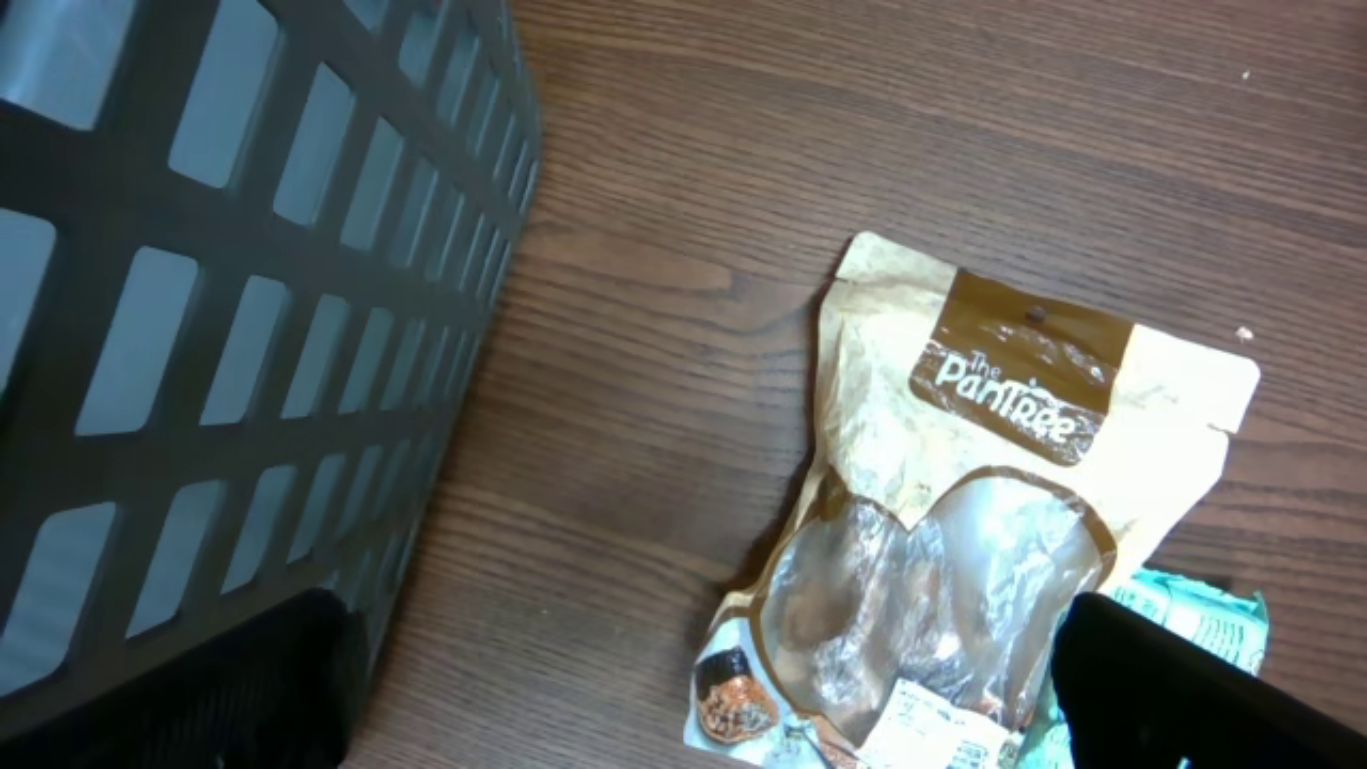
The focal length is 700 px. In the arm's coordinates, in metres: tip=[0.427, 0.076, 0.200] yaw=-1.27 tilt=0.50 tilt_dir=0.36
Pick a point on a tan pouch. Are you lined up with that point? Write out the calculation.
Tan pouch: pixel (1028, 424)
Where the gripper would land: (701, 489)
Error right in the image ≈ 0.130 m
Error up in the image ≈ 0.030 m
Image right, in the arm's axes = (cos(yaw), sin(yaw)) = (cos(-1.27), sin(-1.27)) = (0.296, -0.955)
Image up, in the arm's axes = (-sin(yaw), cos(yaw)) = (0.955, 0.296)
Move = error right · image right + error up · image up = 0.130 · (0.296, -0.955) + 0.030 · (0.955, 0.296) = (0.067, -0.115) m
New position = tip + move = (0.427, 0.076) + (0.067, -0.115) = (0.494, -0.039) m
Length of the move = √(0.067² + (-0.115)²) = 0.133 m
Lined up (within 0.02 m)? 0.133 ≥ 0.02, so no
